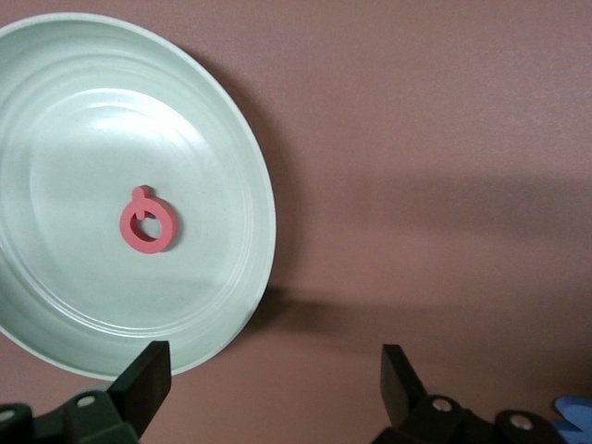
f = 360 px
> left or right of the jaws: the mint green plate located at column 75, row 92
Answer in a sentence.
With respect to the fingers, the mint green plate located at column 75, row 92 is located on the left.
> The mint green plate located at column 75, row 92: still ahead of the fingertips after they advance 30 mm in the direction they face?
Yes.
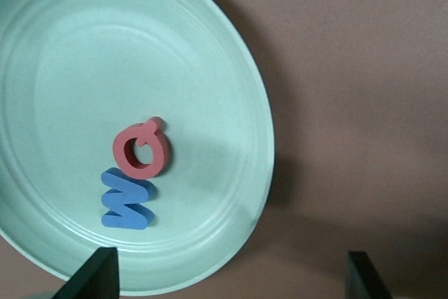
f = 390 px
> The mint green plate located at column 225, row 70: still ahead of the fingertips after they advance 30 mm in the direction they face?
Yes.
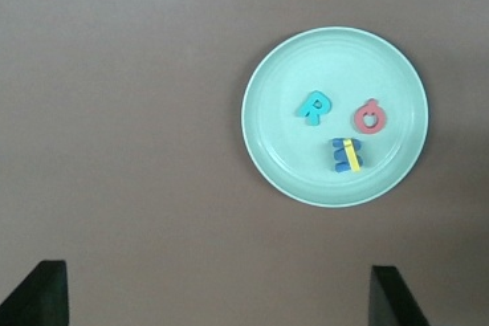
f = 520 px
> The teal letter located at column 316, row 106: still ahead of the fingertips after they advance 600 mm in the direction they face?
No.
